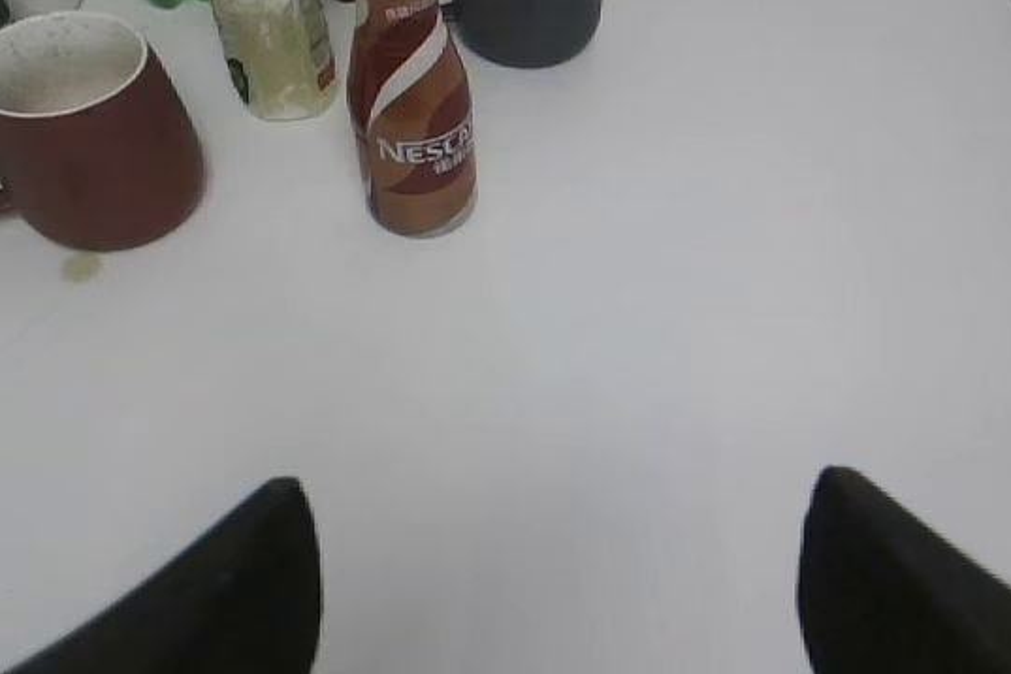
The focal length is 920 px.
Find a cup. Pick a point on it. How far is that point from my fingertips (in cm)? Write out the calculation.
Where the fingertips would meet: pixel (565, 546), depth ≈ 12.1 cm
Cup: pixel (121, 160), depth ≈ 41.2 cm
Ahead = object depth − fingertip depth = 41.2 − 12.1 = 29.1 cm
Right of the fingertips ≈ -19.9 cm
Down from the fingertips ≈ -11.0 cm
Distance = √(ahead² + right² + down²) = √(29.1² + (-19.9)² + (-11.0)²) = 36.9 cm
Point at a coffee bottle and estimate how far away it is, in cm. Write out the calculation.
Pixel: (409, 91)
Edges: (349, 89), (466, 80)
Apparent size = √((466 − 349)² + (89 − 80)²) = 117 px
Physical size ≈ 4.9 cm
Distance from the camera = focal length × physical size ÷ apparent size = 920 × 4.9 ÷ 117 = 38.5 cm
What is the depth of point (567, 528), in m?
0.37
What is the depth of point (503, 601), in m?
0.35
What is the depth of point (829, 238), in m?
0.47
